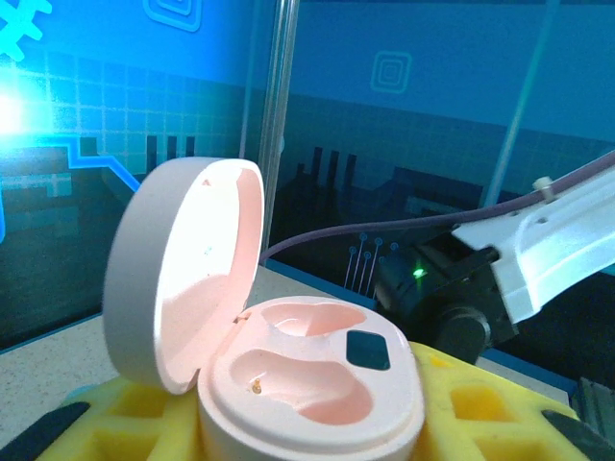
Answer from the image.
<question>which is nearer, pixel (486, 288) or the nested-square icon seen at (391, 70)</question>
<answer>pixel (486, 288)</answer>
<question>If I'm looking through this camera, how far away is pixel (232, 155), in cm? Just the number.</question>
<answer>82.3</answer>
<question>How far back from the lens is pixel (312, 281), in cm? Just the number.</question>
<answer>90.2</answer>
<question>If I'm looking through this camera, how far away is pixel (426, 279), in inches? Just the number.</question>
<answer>8.8</answer>
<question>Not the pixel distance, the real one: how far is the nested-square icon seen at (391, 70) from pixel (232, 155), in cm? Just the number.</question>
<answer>37.4</answer>
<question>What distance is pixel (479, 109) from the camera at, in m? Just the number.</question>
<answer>0.665</answer>
